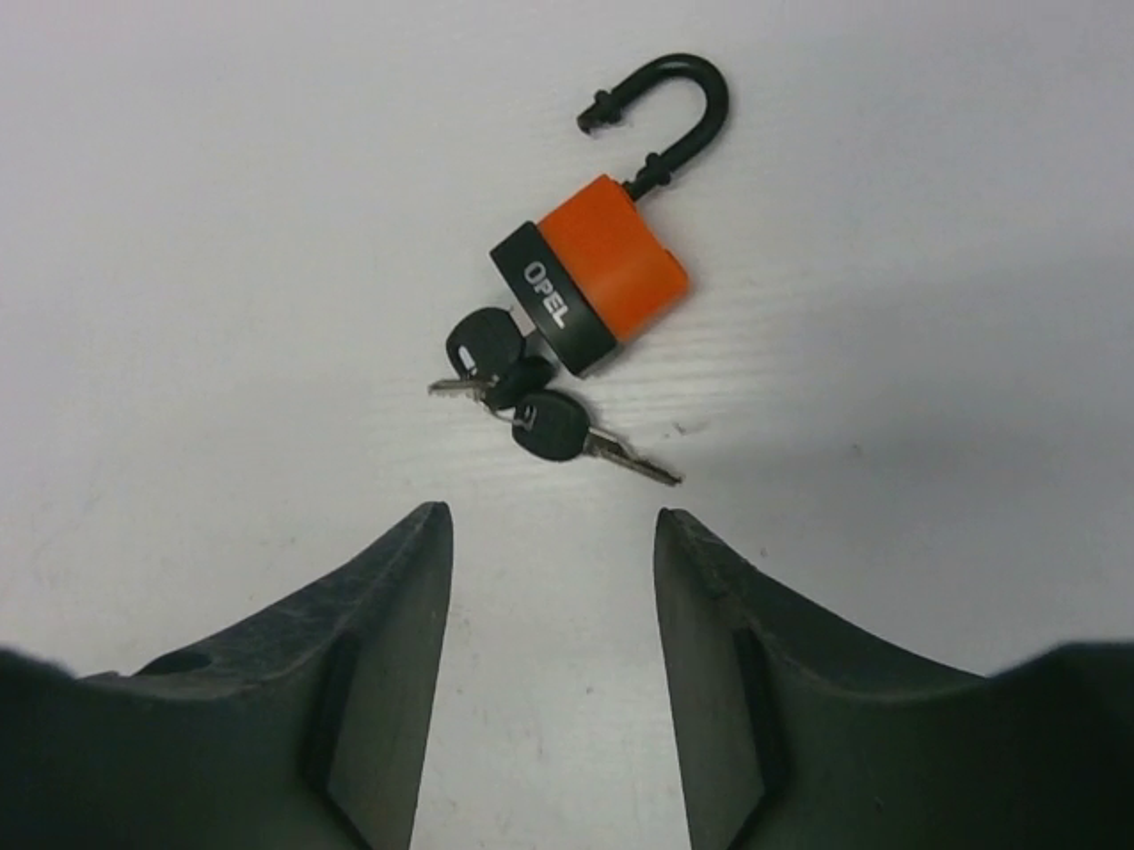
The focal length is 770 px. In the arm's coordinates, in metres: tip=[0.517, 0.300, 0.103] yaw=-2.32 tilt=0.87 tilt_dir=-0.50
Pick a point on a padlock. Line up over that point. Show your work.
Padlock: at (596, 276)
Where the gripper would land: (638, 474)
Gap right in the image ~ -0.009 m
Gap up in the image ~ 0.057 m
Image right, in the arm's axes = (cos(yaw), sin(yaw)) = (cos(-2.32), sin(-2.32)) = (-0.681, -0.732)
Image up, in the arm's axes = (-sin(yaw), cos(yaw)) = (0.732, -0.681)
Move = gap right * image right + gap up * image up = -0.009 * (-0.681, -0.732) + 0.057 * (0.732, -0.681) = (0.048, -0.032) m
New position = tip + move = (0.517, 0.300) + (0.048, -0.032) = (0.565, 0.268) m
Distance to move = sqrt(0.048**2 + (-0.032)**2) = 0.058 m
Lined up already (within 0.02 m)? 0.058 >= 0.02, so no
